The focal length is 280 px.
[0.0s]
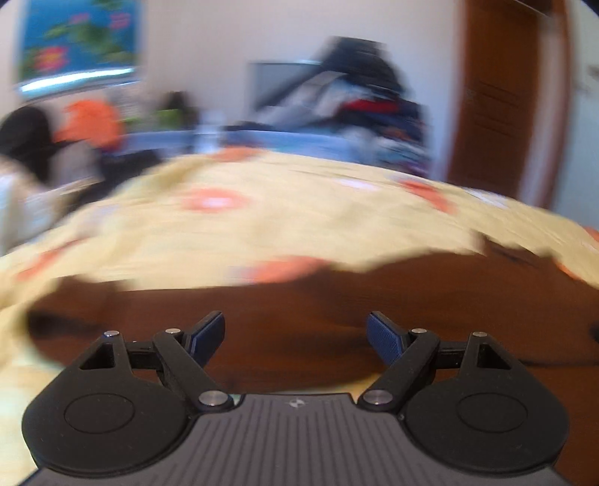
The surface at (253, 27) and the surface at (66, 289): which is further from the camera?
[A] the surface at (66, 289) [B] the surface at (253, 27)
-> B
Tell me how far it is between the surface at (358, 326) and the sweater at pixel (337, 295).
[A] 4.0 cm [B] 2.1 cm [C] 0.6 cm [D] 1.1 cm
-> A
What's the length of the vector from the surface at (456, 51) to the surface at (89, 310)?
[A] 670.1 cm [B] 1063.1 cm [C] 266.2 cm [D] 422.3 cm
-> C
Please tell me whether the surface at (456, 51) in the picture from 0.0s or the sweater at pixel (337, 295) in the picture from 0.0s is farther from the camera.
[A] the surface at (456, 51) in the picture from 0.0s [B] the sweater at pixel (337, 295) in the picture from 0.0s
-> A
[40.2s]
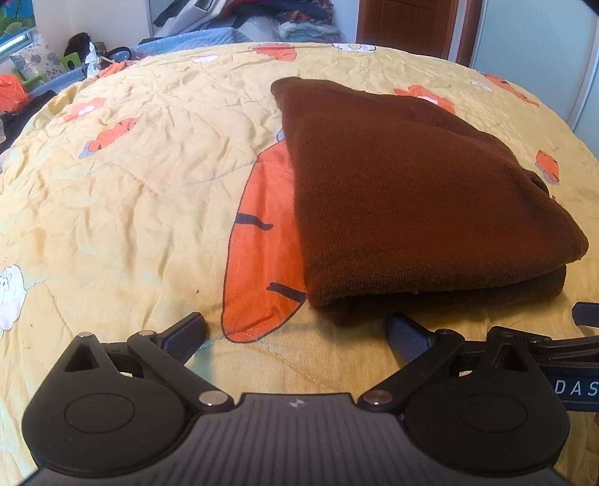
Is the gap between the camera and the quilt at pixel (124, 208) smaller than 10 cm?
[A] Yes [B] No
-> B
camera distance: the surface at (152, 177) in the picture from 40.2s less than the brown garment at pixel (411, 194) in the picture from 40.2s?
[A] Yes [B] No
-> B
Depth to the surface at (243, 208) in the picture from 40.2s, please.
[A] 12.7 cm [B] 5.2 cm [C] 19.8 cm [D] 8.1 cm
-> C
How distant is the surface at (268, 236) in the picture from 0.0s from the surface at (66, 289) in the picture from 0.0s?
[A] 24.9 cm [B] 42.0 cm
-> A
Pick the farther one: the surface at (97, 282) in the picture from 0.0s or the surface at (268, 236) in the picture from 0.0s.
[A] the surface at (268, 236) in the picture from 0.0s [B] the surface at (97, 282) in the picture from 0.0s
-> A
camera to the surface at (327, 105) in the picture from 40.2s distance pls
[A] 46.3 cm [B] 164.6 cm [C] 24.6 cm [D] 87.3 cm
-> C
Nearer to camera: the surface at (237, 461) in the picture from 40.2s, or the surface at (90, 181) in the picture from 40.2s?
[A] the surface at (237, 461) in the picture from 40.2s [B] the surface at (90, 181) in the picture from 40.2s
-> A
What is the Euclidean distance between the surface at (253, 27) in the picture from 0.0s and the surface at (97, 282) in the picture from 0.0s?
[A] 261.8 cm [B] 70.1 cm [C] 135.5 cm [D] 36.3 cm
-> A
